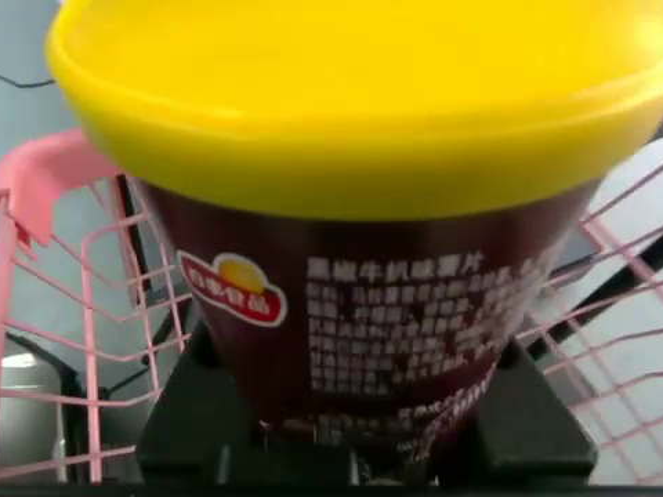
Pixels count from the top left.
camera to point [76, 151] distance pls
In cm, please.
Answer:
20.1 centimeters
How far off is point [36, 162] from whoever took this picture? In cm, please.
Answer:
19.4 centimeters
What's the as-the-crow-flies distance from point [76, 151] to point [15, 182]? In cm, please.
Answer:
2.9 centimeters
